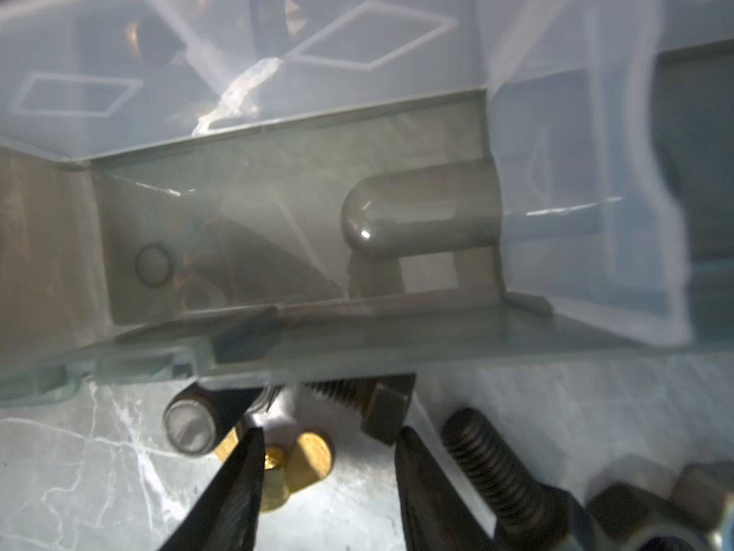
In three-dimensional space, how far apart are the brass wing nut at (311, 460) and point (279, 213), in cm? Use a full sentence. The brass wing nut at (311, 460) and point (279, 213) are 8.1 cm apart.
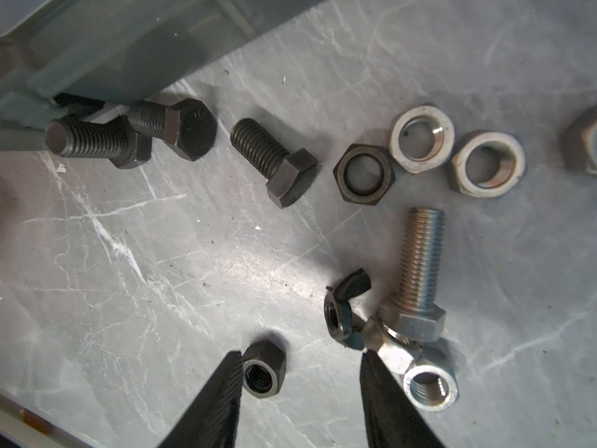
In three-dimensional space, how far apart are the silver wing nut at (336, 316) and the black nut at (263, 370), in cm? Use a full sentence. The silver wing nut at (336, 316) and the black nut at (263, 370) are 5.8 cm apart.
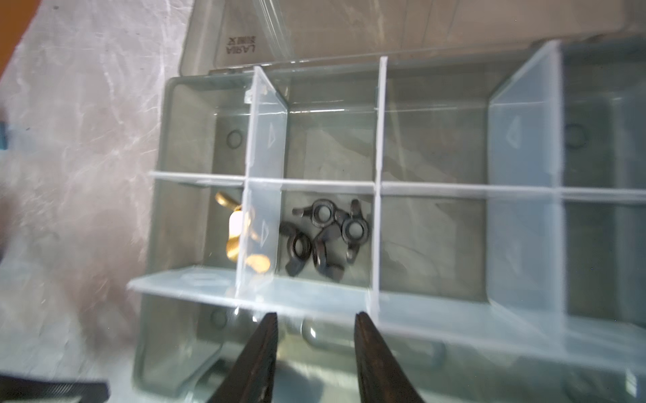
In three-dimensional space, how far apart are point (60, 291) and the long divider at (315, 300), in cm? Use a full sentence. Point (60, 291) and the long divider at (315, 300) are 28.2 cm apart.
